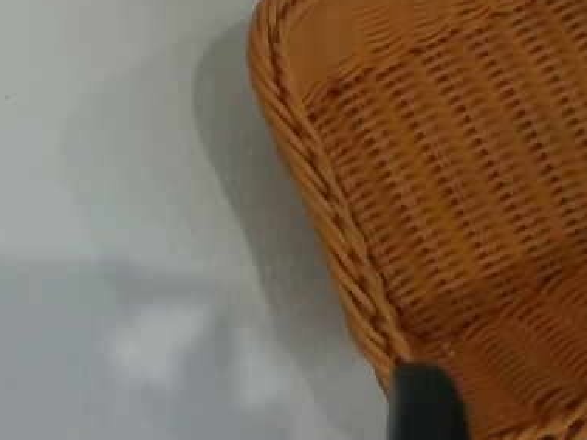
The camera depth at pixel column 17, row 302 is sixteen inches.
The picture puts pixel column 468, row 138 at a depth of seventeen inches.
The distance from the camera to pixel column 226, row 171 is seventeen inches.
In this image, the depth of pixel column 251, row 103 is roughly seventeen inches.
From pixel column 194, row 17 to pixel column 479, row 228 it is six inches.
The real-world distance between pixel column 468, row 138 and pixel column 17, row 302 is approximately eight inches.
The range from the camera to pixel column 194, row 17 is seventeen inches.
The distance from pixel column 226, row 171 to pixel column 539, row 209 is six inches.
